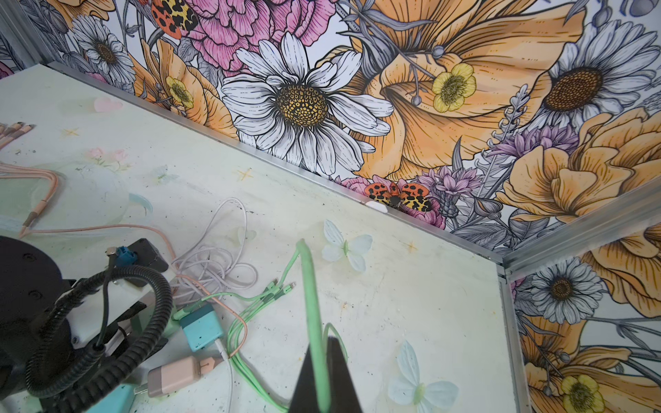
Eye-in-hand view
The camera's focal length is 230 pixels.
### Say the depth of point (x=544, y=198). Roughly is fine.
17 inches

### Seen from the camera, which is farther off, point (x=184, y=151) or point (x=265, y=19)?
point (x=184, y=151)

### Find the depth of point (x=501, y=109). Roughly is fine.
14 inches

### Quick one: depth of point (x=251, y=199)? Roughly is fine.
18 inches

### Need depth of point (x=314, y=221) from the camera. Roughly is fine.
18 inches

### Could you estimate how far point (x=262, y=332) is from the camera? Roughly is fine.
14 inches

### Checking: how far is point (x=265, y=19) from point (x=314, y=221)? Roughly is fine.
13 inches

